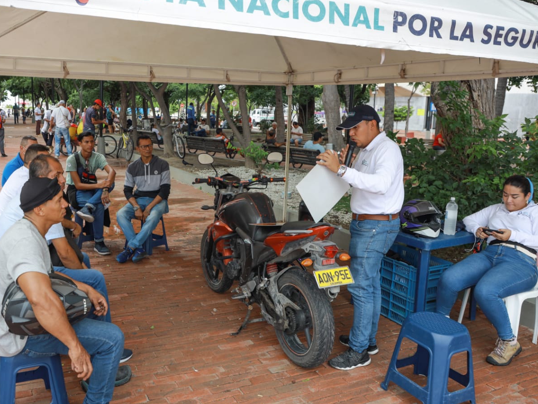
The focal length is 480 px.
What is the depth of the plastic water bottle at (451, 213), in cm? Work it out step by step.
Edges: (453, 196), (448, 235)
Physical size ≈ 33.9 cm
Apparent size = √((453 - 448)² + (235 - 196)²) = 39 px
Depth = focal length × physical size / apparent size = 480 × 33.9 / 39 = 417.2 cm
